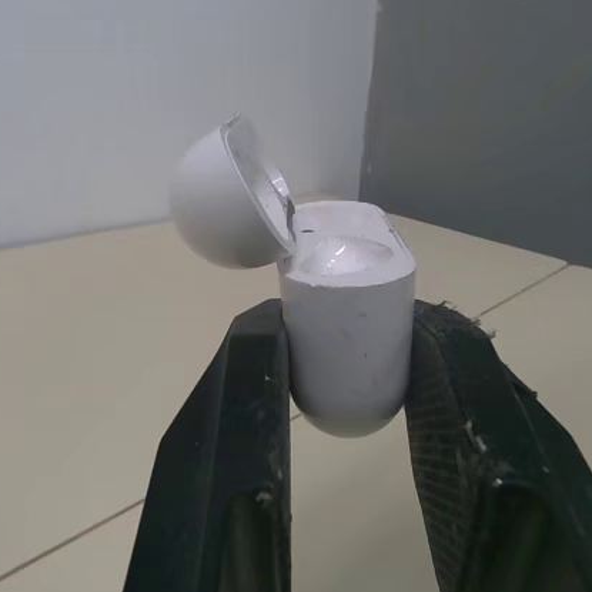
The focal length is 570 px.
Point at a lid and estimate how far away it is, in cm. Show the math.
Pixel: (230, 200)
Edges: (195, 144), (266, 263)
Apparent span = sqrt((266 - 195)**2 + (263 - 144)**2) = 139 px
Physical span ~ 2.0 cm
Depth = focal length * physical span / apparent span = 570 * 2.0 / 139 = 8.2 cm
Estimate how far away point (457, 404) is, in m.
0.066
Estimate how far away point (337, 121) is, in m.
0.863
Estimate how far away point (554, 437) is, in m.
0.064
